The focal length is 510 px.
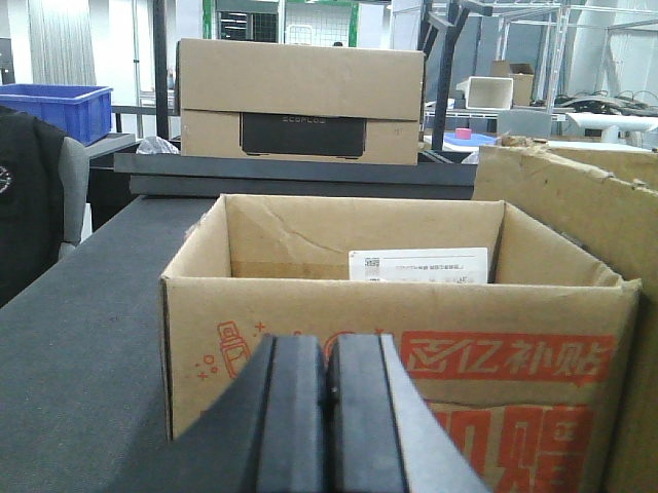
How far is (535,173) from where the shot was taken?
1.138 feet

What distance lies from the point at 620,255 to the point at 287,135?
2.643ft

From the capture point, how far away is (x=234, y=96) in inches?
38.82

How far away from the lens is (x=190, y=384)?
242 millimetres

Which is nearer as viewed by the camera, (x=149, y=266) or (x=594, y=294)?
(x=594, y=294)

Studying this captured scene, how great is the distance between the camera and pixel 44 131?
1143 mm

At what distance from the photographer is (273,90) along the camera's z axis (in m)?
0.98

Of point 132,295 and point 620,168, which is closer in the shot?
point 620,168

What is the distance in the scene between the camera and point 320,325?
233mm

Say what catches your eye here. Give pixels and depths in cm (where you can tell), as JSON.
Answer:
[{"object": "closed carton", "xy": [299, 98], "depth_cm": 98.3}, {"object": "blue bin", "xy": [62, 108]}]

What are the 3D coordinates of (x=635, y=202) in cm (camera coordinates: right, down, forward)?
(15.1, -1.0, 24.4)

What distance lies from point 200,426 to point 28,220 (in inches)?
47.14

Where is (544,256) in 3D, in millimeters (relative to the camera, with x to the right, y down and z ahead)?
(138, 20, 312)

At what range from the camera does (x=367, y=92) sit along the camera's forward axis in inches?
39.17

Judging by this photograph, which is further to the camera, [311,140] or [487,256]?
[311,140]

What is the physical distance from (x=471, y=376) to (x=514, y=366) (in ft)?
0.07

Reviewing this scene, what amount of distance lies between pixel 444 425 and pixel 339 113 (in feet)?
2.69

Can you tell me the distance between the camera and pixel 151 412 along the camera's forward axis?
15.02 inches
